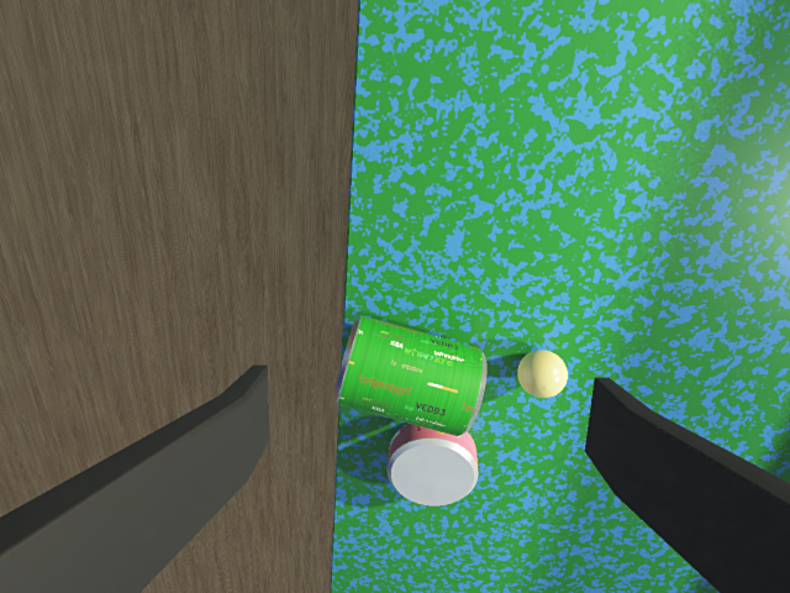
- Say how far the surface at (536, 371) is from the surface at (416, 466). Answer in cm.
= 14.5
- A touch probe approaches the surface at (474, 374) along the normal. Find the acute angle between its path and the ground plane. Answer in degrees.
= 34
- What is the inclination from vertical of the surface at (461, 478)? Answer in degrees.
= 90
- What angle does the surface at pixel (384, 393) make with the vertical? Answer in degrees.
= 84
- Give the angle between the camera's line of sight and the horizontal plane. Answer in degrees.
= 64
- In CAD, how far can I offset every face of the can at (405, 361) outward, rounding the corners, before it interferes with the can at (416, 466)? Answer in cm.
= 2.5
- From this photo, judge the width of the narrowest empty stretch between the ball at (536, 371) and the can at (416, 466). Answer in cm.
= 7.8
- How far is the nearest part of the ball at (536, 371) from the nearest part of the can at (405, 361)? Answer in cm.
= 3.4
